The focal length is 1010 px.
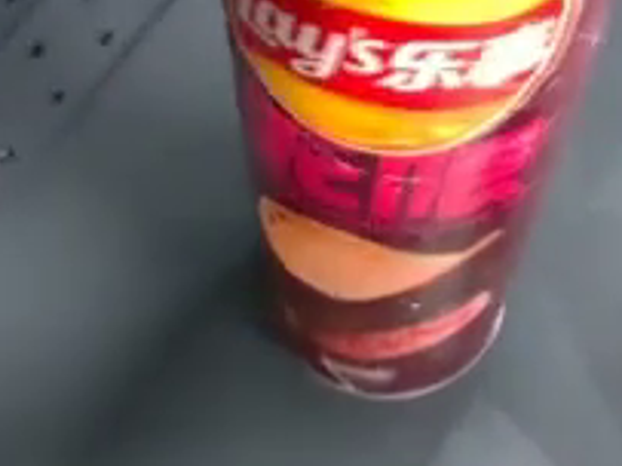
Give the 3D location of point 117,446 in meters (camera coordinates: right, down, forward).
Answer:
(-0.053, 0.058, 0.277)

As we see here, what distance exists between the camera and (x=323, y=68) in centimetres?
13.4

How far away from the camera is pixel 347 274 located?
0.630ft

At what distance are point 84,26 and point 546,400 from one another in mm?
183

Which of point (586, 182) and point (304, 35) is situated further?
point (586, 182)

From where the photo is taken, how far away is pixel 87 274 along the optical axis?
0.992ft

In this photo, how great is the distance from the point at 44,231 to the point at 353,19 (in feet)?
0.688

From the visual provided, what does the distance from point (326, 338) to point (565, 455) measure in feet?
0.252

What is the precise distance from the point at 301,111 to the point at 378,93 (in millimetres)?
16

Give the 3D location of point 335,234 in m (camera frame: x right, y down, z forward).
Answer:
(0.004, 0.000, 0.177)

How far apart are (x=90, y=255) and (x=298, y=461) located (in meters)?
0.091

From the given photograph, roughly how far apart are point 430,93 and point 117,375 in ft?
0.588

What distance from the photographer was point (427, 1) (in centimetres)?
11.7

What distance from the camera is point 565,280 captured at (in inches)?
11.30

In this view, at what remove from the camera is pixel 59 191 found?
0.317 meters

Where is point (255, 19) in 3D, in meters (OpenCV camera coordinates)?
(-0.007, -0.029, 0.135)

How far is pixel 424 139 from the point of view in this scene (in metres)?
0.143

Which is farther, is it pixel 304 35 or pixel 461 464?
pixel 461 464

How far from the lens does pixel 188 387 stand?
283mm

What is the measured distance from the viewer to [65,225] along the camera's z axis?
31.1cm
